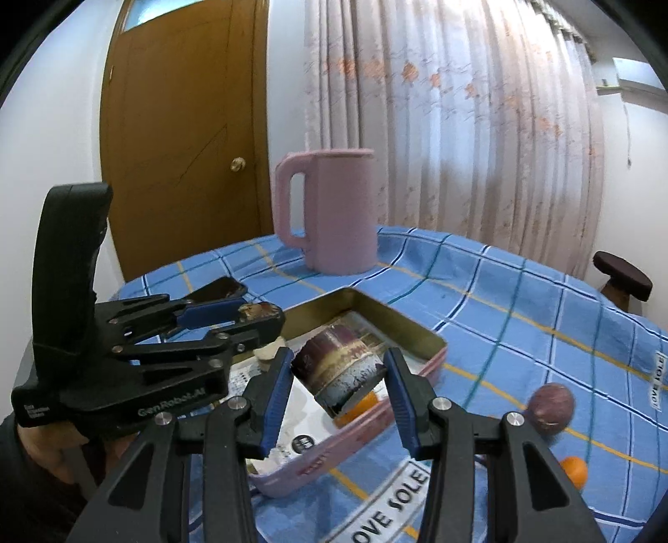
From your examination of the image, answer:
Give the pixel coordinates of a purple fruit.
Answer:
(550, 405)

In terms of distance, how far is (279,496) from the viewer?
0.133m

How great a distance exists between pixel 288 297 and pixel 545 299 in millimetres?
394

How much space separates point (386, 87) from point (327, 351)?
3.724 feet

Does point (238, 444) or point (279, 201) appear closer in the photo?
point (238, 444)

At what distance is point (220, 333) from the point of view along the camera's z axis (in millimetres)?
132

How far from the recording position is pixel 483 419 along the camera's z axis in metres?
0.068

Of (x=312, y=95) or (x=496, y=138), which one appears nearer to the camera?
(x=312, y=95)

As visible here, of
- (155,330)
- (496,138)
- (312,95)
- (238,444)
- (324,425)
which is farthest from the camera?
(496,138)

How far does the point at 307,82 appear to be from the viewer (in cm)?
72.2

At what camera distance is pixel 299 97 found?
2.543 feet

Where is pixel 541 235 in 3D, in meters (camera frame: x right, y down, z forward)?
(1.359, -0.347, 1.277)

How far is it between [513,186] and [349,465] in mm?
1455

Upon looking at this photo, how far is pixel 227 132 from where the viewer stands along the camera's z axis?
850 mm

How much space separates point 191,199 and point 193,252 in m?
0.233

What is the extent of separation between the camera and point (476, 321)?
31.2cm

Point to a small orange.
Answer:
[573, 470]

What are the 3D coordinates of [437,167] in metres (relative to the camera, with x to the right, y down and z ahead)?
(0.467, -0.555, 1.030)

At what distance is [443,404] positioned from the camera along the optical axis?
74 mm
